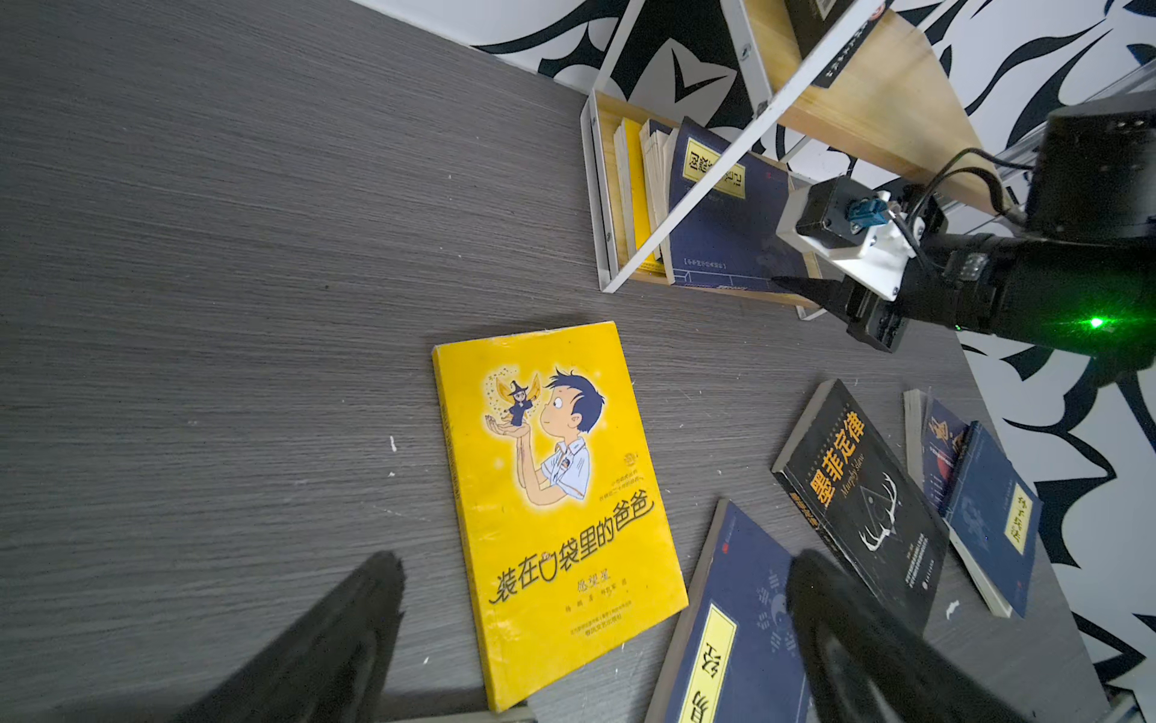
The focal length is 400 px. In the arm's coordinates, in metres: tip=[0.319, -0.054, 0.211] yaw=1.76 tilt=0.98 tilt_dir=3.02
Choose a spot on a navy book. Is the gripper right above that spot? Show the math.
Navy book: at (732, 673)
Where the gripper would land: (458, 563)
Offset right in the image ~ 0.208 m
Offset up in the image ~ -0.073 m
Image right, in the arm's axes = (cos(yaw), sin(yaw)) = (cos(1.76), sin(1.76)) = (-0.188, 0.982)
Image up, in the arm's axes = (-sin(yaw), cos(yaw)) = (-0.982, -0.188)
Move = offset right * image right + offset up * image up = 0.208 * (-0.188, 0.982) + (-0.073) * (-0.982, -0.188) = (0.033, 0.218) m
New position = tip + move = (0.319, -0.054) + (0.033, 0.218) = (0.352, 0.164) m
Length of the move = sqrt(0.033**2 + 0.218**2) = 0.220 m
Lined up (within 0.02 m)? 0.220 >= 0.02, so no
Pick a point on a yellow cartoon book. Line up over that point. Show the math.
Yellow cartoon book: at (572, 561)
Where the gripper would land: (458, 563)
Offset right in the image ~ 0.073 m
Offset up in the image ~ 0.000 m
Image right, in the arm's axes = (cos(yaw), sin(yaw)) = (cos(1.76), sin(1.76)) = (-0.188, 0.982)
Image up, in the arm's axes = (-sin(yaw), cos(yaw)) = (-0.982, -0.188)
Move = offset right * image right + offset up * image up = 0.073 * (-0.188, 0.982) + 0.000 * (-0.982, -0.188) = (-0.014, 0.072) m
New position = tip + move = (0.319, -0.054) + (-0.014, 0.072) = (0.305, 0.018) m
Length of the move = sqrt((-0.014)**2 + 0.072**2) = 0.073 m
Lined up already (within 0.02 m)? 0.073 >= 0.02, so no
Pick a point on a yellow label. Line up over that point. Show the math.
Yellow label: at (720, 628)
Where the gripper would land: (458, 563)
Offset right in the image ~ 0.200 m
Offset up in the image ~ -0.045 m
Image right, in the arm's axes = (cos(yaw), sin(yaw)) = (cos(1.76), sin(1.76)) = (-0.188, 0.982)
Image up, in the arm's axes = (-sin(yaw), cos(yaw)) = (-0.982, -0.188)
Move = offset right * image right + offset up * image up = 0.200 * (-0.188, 0.982) + (-0.045) * (-0.982, -0.188) = (0.007, 0.205) m
New position = tip + move = (0.319, -0.054) + (0.007, 0.205) = (0.326, 0.151) m
Length of the move = sqrt(0.007**2 + 0.205**2) = 0.205 m
Lined up already (within 0.02 m)? 0.205 >= 0.02, so no
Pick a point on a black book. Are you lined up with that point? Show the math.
Black book: at (849, 485)
Where the gripper would land: (458, 563)
Offset right in the image ~ 0.382 m
Offset up in the image ~ 0.060 m
Image right, in the arm's axes = (cos(yaw), sin(yaw)) = (cos(1.76), sin(1.76)) = (-0.188, 0.982)
Image up, in the arm's axes = (-sin(yaw), cos(yaw)) = (-0.982, -0.188)
Move = offset right * image right + offset up * image up = 0.382 * (-0.188, 0.982) + 0.060 * (-0.982, -0.188) = (-0.131, 0.364) m
New position = tip + move = (0.319, -0.054) + (-0.131, 0.364) = (0.188, 0.310) m
Length of the move = sqrt((-0.131)**2 + 0.364**2) = 0.387 m
Lined up (within 0.02 m)? 0.387 >= 0.02, so no
